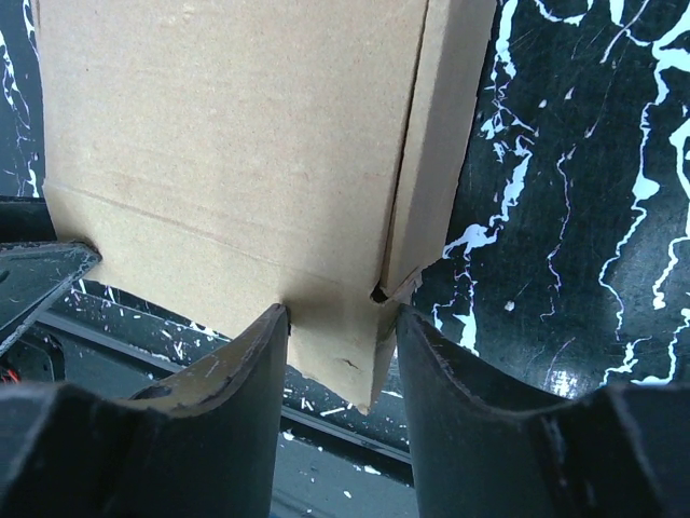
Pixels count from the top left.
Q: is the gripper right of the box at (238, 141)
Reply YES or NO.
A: YES.
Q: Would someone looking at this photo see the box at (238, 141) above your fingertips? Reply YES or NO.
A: YES.
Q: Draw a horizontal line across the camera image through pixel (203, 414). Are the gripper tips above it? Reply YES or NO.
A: YES.
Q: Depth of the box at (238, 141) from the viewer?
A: Approximately 140 mm.
